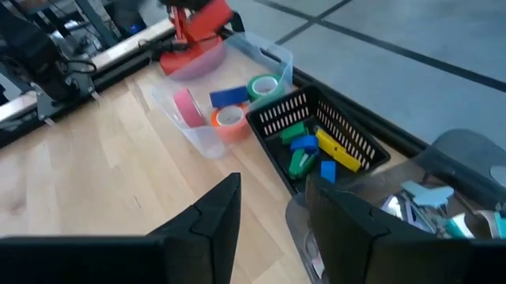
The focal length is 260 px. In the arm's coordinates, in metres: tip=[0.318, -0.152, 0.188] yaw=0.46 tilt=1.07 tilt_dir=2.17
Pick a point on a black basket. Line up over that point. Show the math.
Black basket: pixel (306, 106)
Where the gripper would land: (307, 268)
Offset right in the image ≈ 0.026 m
Offset up in the image ≈ 0.225 m
Image right, in the arm's axes = (cos(yaw), sin(yaw)) = (cos(0.46), sin(0.46)) = (0.896, 0.444)
Image up, in the arm's axes = (-sin(yaw), cos(yaw)) = (-0.444, 0.896)
Move = offset right × image right + offset up × image up = 0.026 × (0.896, 0.444) + 0.225 × (-0.444, 0.896) = (-0.077, 0.213) m
Goal = tip + move = (0.318, -0.152) + (-0.077, 0.213) = (0.241, 0.061) m
Distance to move = √((-0.077)² + 0.213²) = 0.226 m
Lined up before the move (within 0.02 m)? 0.226 ≥ 0.02, so no
